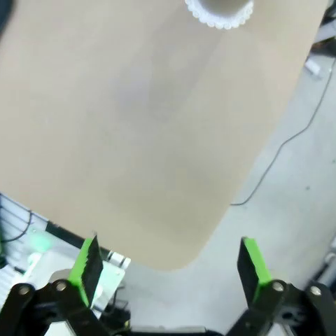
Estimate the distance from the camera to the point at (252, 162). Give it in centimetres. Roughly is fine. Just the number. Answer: 35
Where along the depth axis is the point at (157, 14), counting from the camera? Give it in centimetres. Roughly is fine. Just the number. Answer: 30
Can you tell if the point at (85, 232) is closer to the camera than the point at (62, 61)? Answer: no
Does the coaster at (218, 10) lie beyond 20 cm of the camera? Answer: yes
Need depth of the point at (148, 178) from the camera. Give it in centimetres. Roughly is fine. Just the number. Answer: 35
